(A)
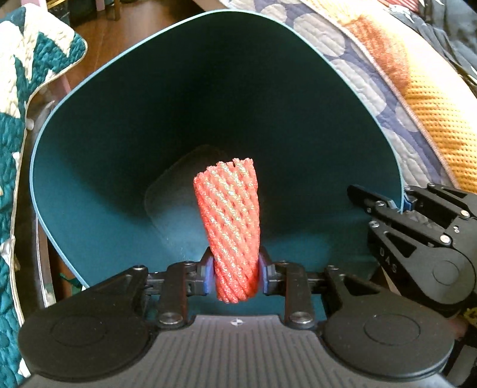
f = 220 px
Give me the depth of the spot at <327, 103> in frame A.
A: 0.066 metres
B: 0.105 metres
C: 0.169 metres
C
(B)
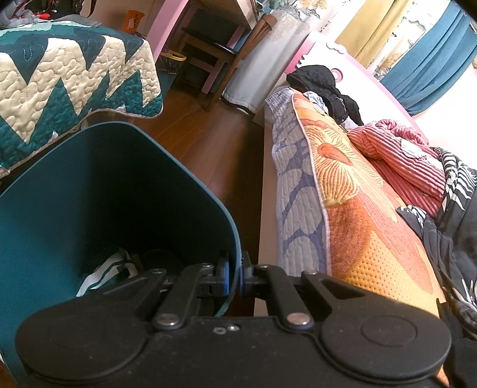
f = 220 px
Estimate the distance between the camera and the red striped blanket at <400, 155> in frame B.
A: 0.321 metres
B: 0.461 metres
B
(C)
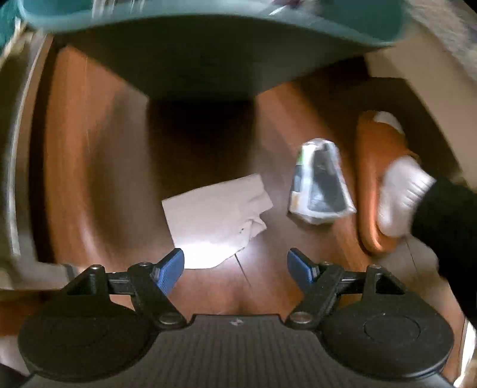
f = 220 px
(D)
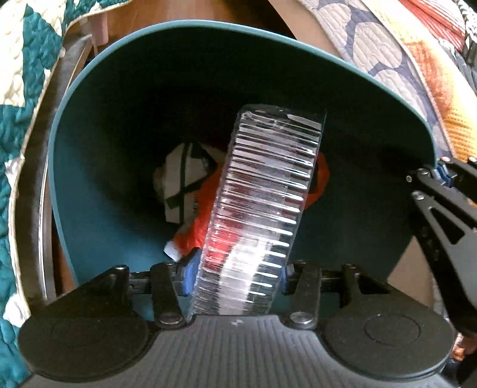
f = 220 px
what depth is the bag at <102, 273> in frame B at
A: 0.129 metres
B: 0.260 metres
B
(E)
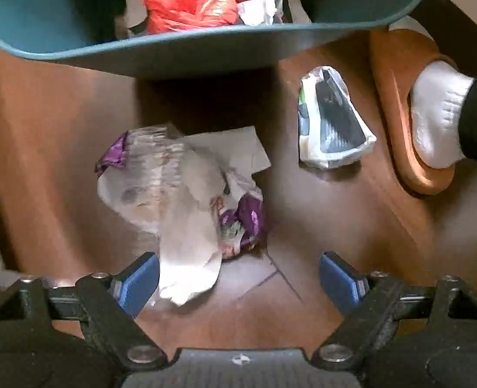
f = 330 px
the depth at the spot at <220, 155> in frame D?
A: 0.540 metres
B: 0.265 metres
B
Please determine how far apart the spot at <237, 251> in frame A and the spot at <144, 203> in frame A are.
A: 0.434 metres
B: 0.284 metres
B
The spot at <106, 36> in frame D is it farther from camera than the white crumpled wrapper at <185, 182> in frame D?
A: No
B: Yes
B
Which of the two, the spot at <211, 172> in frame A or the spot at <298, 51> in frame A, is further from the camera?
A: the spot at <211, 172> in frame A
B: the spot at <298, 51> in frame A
B
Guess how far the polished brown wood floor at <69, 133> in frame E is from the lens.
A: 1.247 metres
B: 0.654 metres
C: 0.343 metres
C
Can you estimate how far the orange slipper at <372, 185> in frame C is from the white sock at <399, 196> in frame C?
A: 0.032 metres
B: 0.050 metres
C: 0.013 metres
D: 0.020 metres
B
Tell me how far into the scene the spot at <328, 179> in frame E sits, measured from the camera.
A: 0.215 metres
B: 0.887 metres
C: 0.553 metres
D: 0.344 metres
D
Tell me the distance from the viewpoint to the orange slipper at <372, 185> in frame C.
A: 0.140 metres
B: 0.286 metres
B
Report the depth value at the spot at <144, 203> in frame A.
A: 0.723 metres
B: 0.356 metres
B
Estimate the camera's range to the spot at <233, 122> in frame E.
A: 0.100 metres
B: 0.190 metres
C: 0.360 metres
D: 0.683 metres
C
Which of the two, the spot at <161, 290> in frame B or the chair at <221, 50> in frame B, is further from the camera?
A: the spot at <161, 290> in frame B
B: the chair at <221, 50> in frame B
B
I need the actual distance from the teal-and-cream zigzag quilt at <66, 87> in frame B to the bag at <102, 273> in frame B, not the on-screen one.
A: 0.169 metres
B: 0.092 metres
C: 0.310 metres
C
